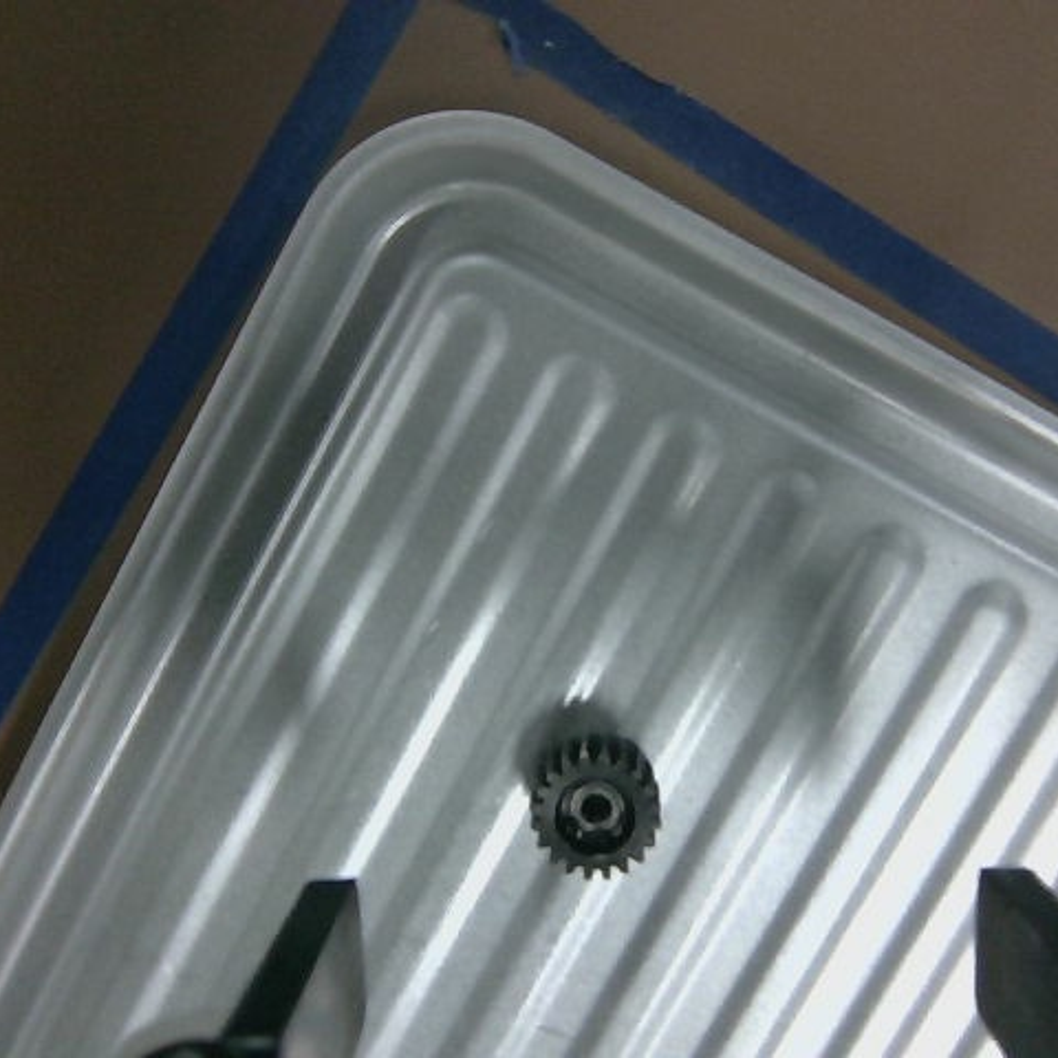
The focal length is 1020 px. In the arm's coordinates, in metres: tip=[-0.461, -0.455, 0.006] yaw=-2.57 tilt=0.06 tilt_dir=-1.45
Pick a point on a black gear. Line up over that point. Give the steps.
Black gear: pixel (594, 792)
Spot straight below the gripper: (655, 867)
Gap right in the picture ≈ -0.011 m
Gap up in the picture ≈ 0.016 m
Picture right, in the arm's axes = (cos(yaw), sin(yaw)) = (cos(-2.57), sin(-2.57)) = (-0.841, -0.541)
Picture up, in the arm's axes = (-sin(yaw), cos(yaw)) = (0.541, -0.841)
Move = gap right * picture right + gap up * picture up = -0.011 * (-0.841, -0.541) + 0.016 * (0.541, -0.841) = (0.018, -0.008) m
Goal = tip + move = (-0.461, -0.455) + (0.018, -0.008) = (-0.443, -0.463) m
Length of the move = sqrt(0.018^2 + (-0.008)^2) = 0.01970 m
Lined up before the move (within 0.02 m)? 0.01970 < 0.02, so yes
